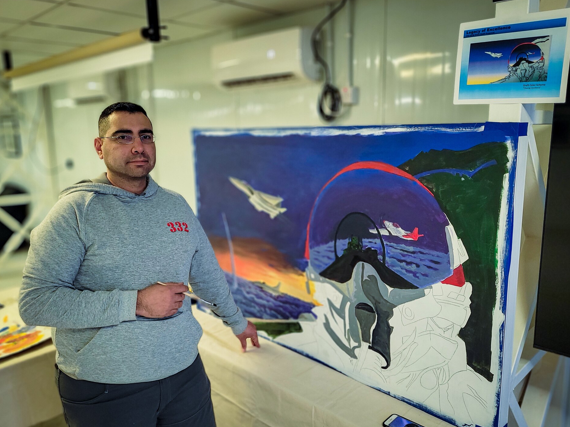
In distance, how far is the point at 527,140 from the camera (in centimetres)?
122

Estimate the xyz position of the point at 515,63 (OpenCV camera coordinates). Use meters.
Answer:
(0.66, -0.43, 1.23)

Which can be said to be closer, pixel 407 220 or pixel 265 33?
pixel 407 220

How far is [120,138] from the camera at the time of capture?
1304 millimetres

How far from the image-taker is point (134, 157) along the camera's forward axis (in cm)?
131

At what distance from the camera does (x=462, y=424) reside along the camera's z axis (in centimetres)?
137

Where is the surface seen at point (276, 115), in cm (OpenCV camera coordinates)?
(-6, -71, 311)

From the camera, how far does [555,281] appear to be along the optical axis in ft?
4.24

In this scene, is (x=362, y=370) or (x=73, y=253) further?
(x=362, y=370)

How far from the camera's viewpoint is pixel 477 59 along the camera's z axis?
1303 mm

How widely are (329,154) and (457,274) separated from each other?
64 cm

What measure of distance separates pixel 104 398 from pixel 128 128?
807 millimetres

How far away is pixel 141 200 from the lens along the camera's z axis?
136 cm

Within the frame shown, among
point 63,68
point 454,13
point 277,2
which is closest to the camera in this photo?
point 454,13

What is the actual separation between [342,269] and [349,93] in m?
1.35

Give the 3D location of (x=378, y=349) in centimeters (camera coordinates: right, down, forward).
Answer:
(34, 50, 156)

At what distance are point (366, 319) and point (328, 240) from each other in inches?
13.0

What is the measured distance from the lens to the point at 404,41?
238 centimetres

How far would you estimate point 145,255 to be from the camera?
4.29 ft

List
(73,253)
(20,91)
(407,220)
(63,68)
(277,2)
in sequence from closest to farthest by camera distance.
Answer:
1. (73,253)
2. (407,220)
3. (277,2)
4. (63,68)
5. (20,91)

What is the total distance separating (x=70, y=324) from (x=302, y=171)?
1000 millimetres

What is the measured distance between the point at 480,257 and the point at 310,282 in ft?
2.36

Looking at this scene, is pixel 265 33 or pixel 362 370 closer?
pixel 362 370
